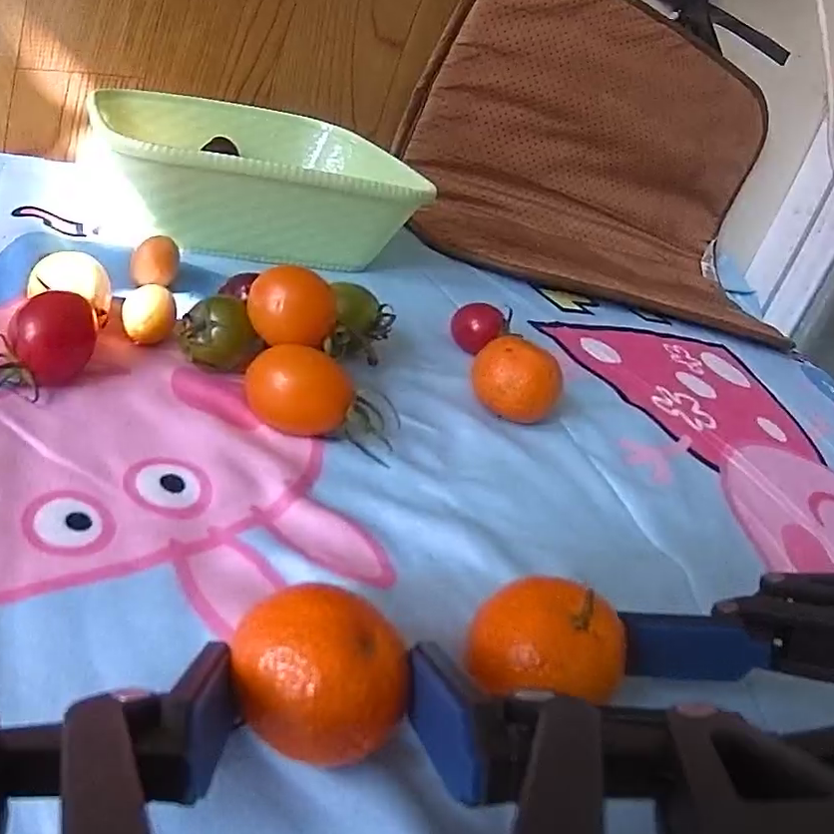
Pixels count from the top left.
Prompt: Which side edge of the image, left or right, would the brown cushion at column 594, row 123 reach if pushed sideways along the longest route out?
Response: left

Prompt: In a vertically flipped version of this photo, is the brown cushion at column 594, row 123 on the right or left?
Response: right

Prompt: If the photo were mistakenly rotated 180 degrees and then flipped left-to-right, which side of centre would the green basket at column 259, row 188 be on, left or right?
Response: left

